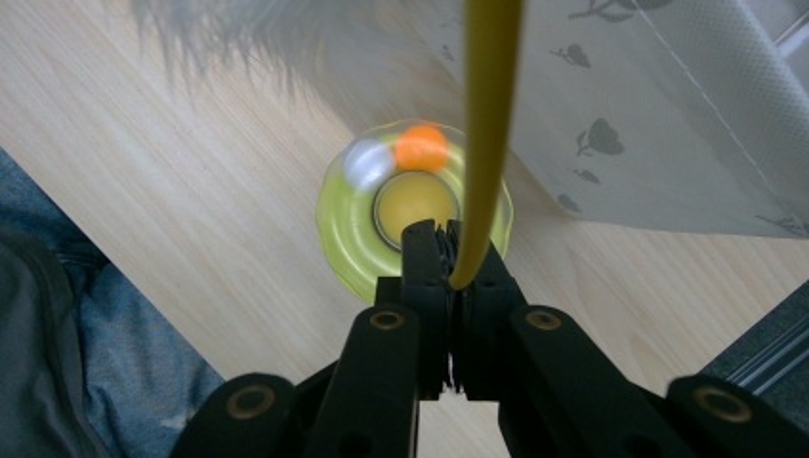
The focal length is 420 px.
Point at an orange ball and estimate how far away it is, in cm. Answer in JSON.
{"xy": [422, 144], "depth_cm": 16.2}
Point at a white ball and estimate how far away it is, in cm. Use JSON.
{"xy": [369, 163], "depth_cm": 16.3}
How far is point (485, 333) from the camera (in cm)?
8.1
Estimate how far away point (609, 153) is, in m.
0.193
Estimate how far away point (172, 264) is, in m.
0.300
